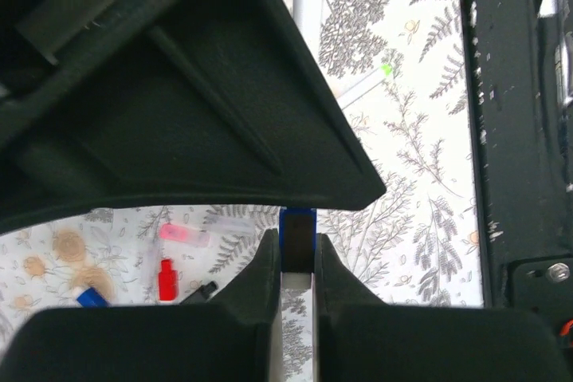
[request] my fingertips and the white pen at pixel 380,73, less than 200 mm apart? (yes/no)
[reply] Yes.
